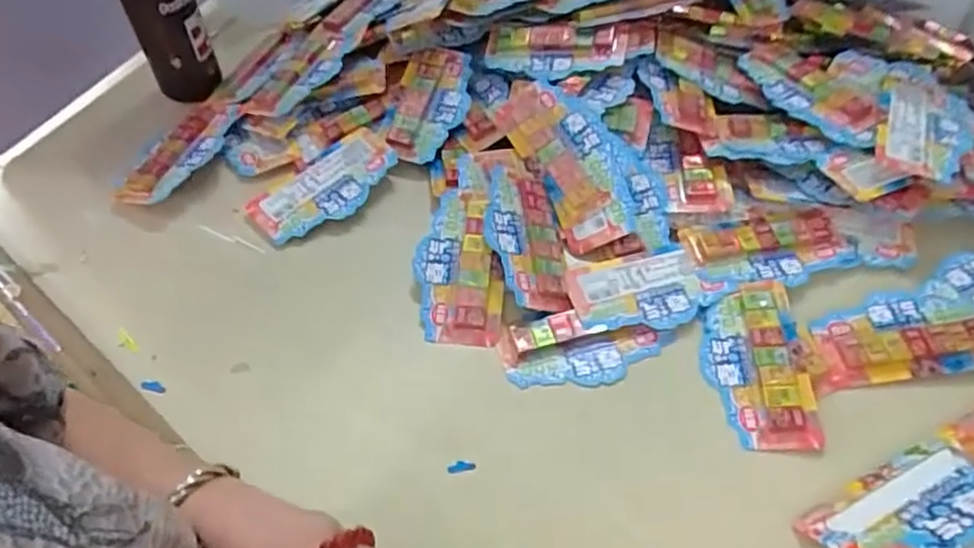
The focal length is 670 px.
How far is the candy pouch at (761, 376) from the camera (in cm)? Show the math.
Edges: (741, 285), (793, 451)
Physical span ≈ 13.9 cm
Span in the image = √((793 − 741)² + (451 − 285)²) = 174 px
Depth = focal length × physical span ÷ span in the image = 670 × 13.9 ÷ 174 = 53.5 cm
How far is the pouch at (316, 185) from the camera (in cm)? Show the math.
Edges: (263, 234), (392, 148)
Physical span ≈ 15.1 cm
Span in the image = √((392 − 263)² + (234 − 148)²) = 155 px
Depth = focal length × physical span ÷ span in the image = 670 × 15.1 ÷ 155 = 65.3 cm
